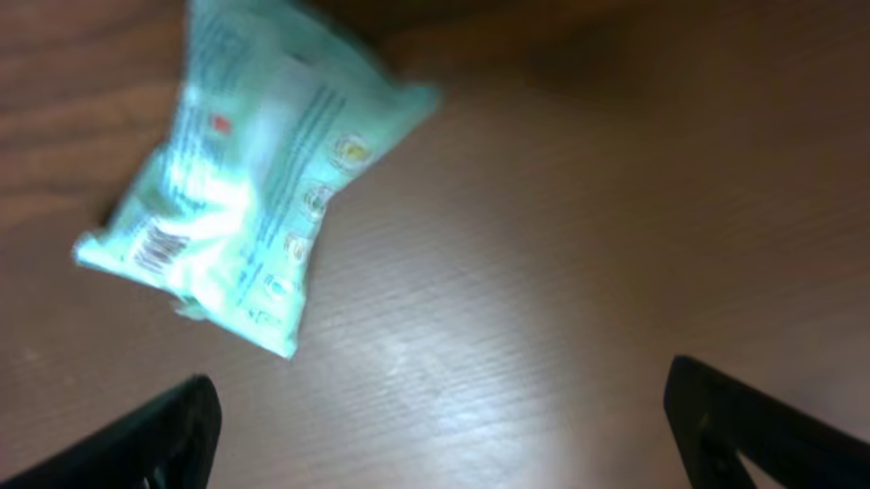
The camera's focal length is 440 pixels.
[request] Relative to the camera, where is the green packet? Axes are x right, y down, z forward; units are centimeters.
[reply] (-4.1, -3.9, 13.3)
[request] Using the camera axes x right, y down, z forward, what are the x, y, z coordinates of the barcode in centimeters?
[reply] (-9.6, 0.1, 15.9)
